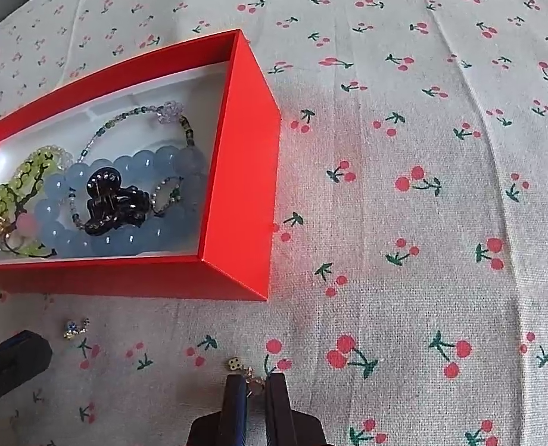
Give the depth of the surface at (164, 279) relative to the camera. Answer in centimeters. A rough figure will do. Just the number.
12
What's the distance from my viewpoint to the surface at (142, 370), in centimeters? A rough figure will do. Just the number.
14
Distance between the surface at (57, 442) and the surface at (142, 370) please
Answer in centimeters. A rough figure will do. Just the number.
6
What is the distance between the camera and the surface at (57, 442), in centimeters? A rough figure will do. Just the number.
13
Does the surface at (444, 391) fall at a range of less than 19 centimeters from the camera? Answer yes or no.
Yes.
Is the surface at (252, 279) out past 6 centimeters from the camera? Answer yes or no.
Yes.
